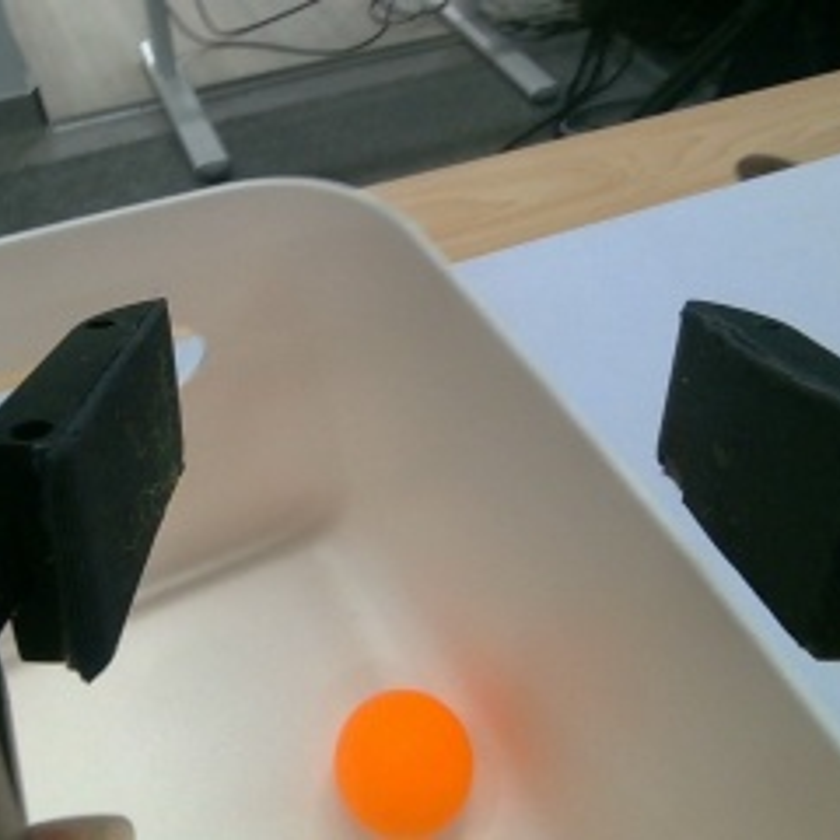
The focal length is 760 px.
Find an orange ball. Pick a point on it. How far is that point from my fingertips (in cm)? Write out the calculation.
Where the fingertips would meet: at (407, 387), depth ≈ 10.8 cm
Orange ball: at (404, 764), depth ≈ 23.3 cm
Forward = object depth − fingertip depth = 23.3 − 10.8 = 12.5 cm
Right of the fingertips ≈ 0.5 cm
Down from the fingertips ≈ 11.1 cm
Total distance = √(forward² + right² + down²) = √(12.5² + 0.5² + 11.1²) = 16.7 cm
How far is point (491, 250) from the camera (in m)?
0.434
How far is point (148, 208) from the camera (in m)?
0.177
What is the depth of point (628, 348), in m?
0.361
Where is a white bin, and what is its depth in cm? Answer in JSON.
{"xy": [544, 474], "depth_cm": 16.0}
